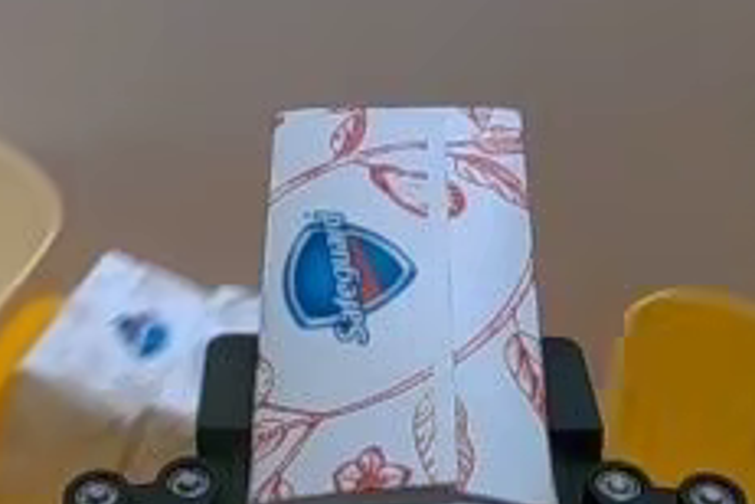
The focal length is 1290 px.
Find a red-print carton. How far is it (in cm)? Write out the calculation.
Pixel: (400, 440)
Endpoints: (259, 381), (540, 381)
Size in pixels = 540 − 259 = 281 px
Actual size ≈ 3.3 cm
Depth = focal length × actual size ÷ size in pixels = 1290 × 3.3 ÷ 281 = 15.1 cm
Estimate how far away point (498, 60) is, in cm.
40.3
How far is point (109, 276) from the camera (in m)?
0.375
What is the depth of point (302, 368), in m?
0.152
